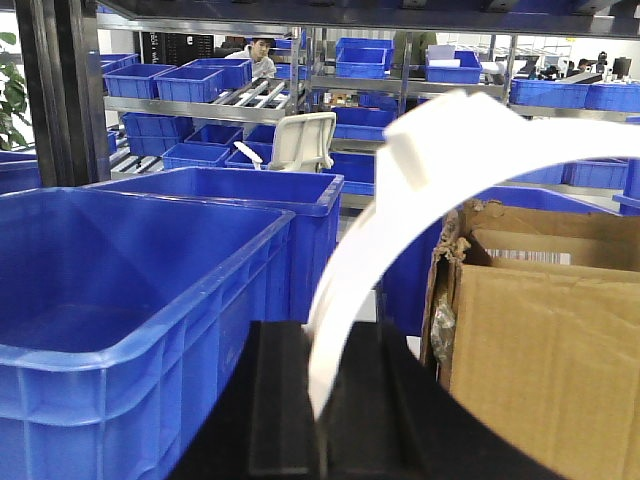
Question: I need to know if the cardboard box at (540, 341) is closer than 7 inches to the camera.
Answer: No

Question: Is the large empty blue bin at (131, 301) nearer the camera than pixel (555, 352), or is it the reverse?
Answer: pixel (555, 352)

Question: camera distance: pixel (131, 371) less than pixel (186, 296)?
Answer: Yes

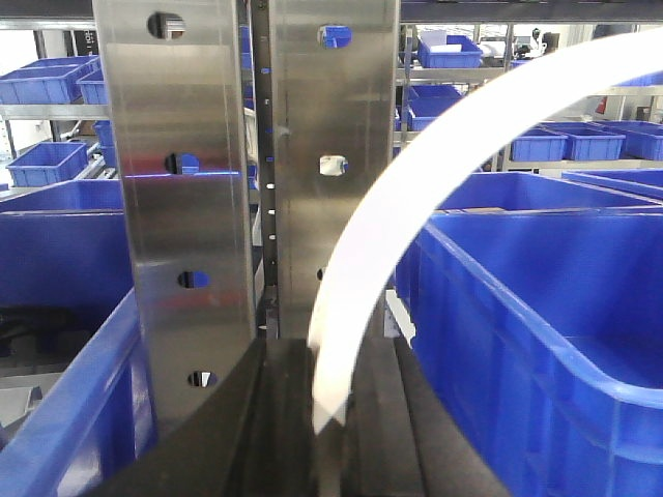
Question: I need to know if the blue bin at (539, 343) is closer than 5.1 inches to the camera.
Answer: No

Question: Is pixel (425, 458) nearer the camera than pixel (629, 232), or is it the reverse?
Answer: pixel (425, 458)

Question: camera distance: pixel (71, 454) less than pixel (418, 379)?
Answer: No

